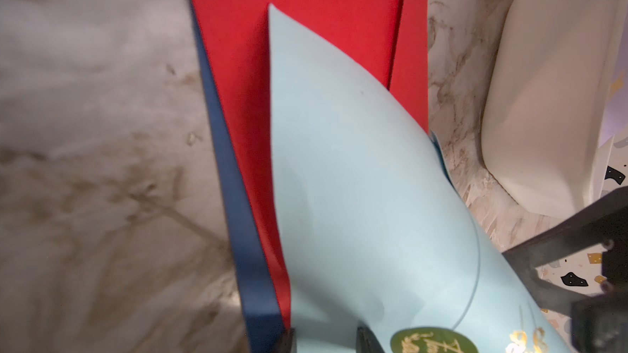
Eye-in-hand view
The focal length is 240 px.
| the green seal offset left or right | right by 4.0 centimeters |
